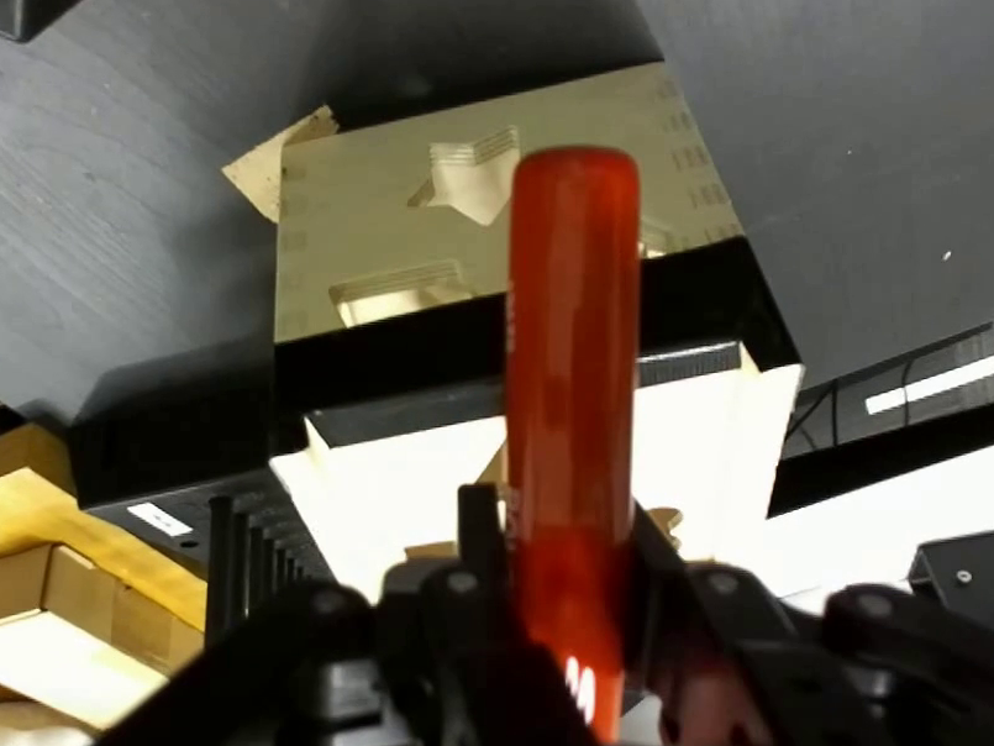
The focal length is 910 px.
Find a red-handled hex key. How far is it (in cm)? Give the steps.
Pixel: (572, 366)
Edge pixels: (508, 442), (630, 446)
Apparent span = √((630 − 508)² + (446 − 442)²) = 122 px
Physical span ≈ 1.9 cm
Distance from the camera = focal length × physical span ÷ apparent span = 910 × 1.9 ÷ 122 = 14.2 cm
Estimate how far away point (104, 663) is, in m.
0.534
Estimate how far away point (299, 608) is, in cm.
11.9
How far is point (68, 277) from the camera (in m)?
0.388
